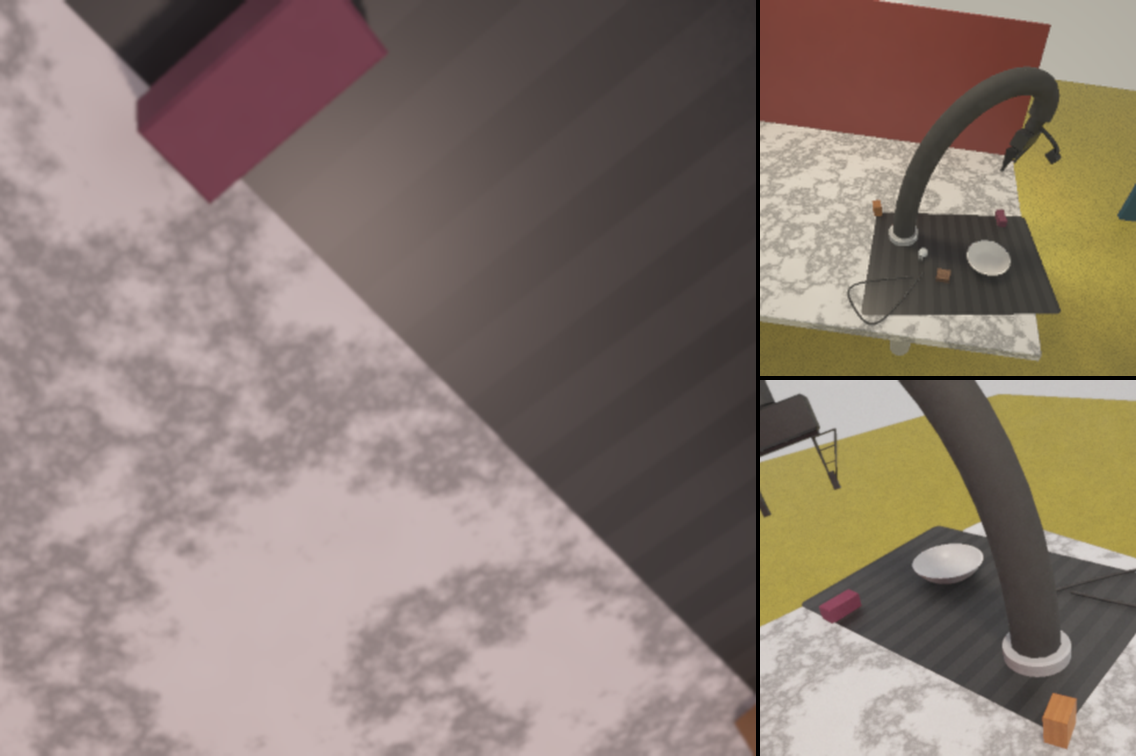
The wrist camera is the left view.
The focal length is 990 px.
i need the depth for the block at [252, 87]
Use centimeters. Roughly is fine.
25 cm.
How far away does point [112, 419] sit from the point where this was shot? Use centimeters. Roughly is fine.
33 cm.
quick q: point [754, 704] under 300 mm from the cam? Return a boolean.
False
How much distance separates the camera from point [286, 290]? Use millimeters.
316 mm.
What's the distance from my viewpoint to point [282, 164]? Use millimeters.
292 mm.
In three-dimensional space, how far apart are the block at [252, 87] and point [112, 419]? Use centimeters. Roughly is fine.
13 cm.
